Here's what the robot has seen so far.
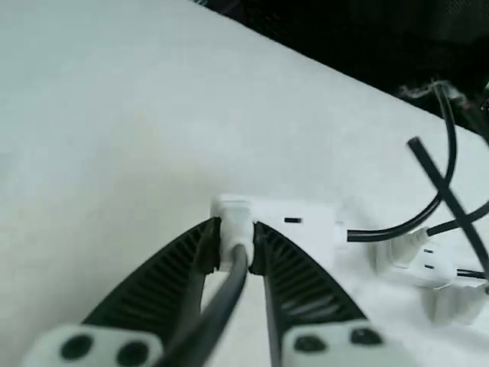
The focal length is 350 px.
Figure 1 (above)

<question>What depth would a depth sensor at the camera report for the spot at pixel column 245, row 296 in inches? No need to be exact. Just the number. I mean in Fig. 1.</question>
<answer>10</answer>
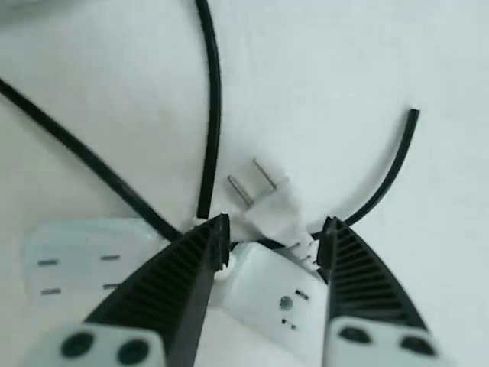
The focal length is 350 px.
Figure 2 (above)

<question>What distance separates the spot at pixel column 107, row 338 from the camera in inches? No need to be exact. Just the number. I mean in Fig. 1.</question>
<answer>3</answer>
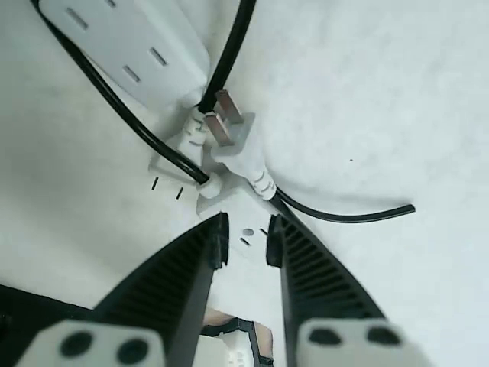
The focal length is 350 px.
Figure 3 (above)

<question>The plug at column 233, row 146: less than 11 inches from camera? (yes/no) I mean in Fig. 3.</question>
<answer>Yes</answer>
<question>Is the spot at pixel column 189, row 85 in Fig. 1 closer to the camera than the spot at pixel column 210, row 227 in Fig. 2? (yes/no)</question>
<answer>No</answer>
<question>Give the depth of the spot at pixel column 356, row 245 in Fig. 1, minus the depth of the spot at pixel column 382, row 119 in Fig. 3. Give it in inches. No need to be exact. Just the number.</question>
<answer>5</answer>
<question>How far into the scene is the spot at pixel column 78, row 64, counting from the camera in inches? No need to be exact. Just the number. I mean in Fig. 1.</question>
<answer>14</answer>
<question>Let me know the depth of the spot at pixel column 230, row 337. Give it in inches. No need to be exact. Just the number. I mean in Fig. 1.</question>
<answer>9</answer>
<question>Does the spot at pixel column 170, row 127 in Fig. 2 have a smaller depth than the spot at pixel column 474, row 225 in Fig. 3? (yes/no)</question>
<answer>Yes</answer>
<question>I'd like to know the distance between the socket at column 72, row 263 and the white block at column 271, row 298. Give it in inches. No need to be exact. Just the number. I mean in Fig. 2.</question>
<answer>4</answer>
